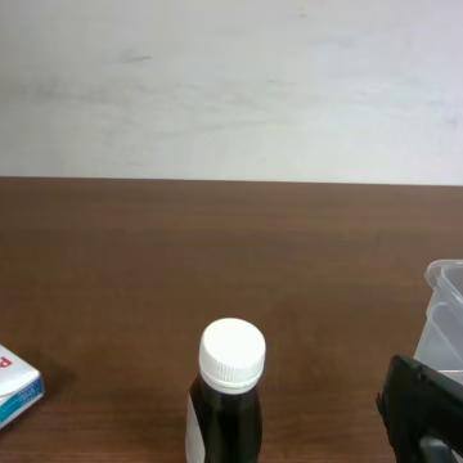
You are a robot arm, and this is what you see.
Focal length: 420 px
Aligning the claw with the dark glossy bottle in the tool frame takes 1.9 centimetres to the right and 9.6 centimetres down.
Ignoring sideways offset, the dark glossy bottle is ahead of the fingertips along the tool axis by 6.3 centimetres.
